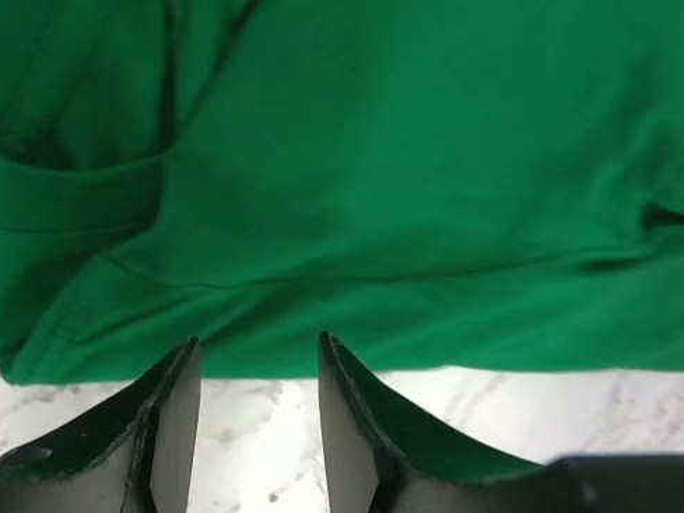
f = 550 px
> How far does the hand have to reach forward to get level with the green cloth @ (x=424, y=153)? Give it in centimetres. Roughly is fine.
7 centimetres
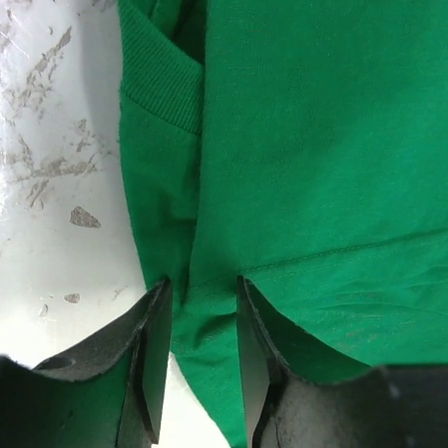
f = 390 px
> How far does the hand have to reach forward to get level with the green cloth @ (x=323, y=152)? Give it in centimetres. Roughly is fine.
3 centimetres
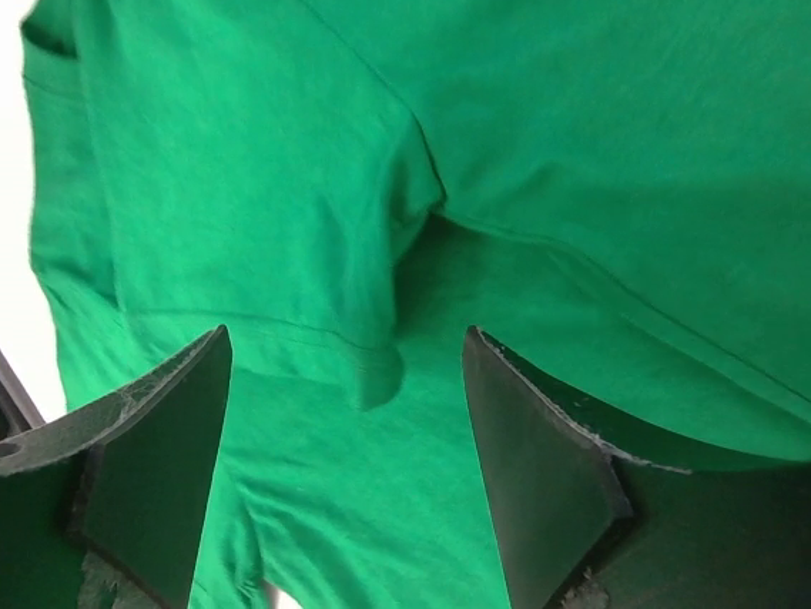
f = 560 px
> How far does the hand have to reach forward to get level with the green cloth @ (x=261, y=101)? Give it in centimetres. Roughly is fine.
10 centimetres
